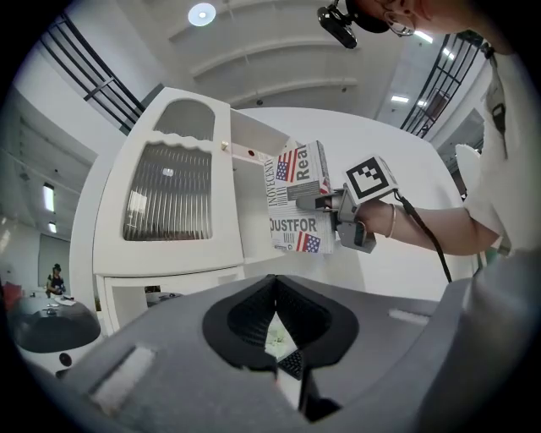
[request] At what distance from the camera does the spot at pixel x=248, y=96 appear? Say it as you would aloud.
[reply] Two hundred ninety centimetres.
[request] Can you tell me whether the spot at pixel x=366, y=149 or the spot at pixel x=321, y=243 is closer to the camera?
[reply] The spot at pixel x=321, y=243.
[request] Depth-wise, the spot at pixel x=203, y=169 or the spot at pixel x=230, y=149: which comes first?
[reply] The spot at pixel x=203, y=169.
